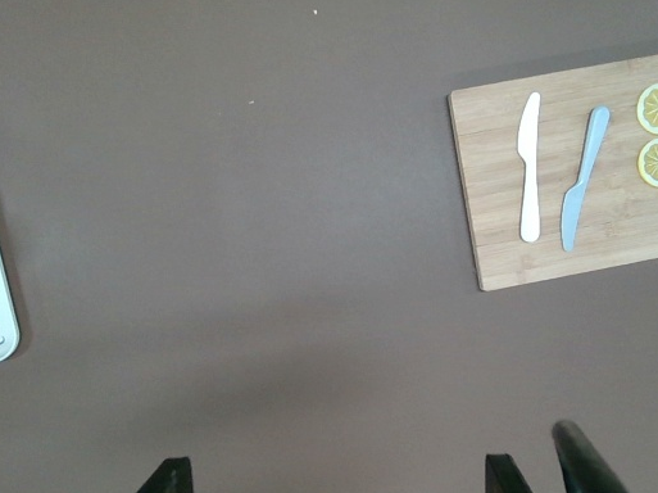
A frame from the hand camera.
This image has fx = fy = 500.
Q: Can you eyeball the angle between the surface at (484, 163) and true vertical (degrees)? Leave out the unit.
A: 90
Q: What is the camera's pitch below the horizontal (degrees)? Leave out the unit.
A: 88
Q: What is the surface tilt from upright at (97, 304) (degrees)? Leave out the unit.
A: 90
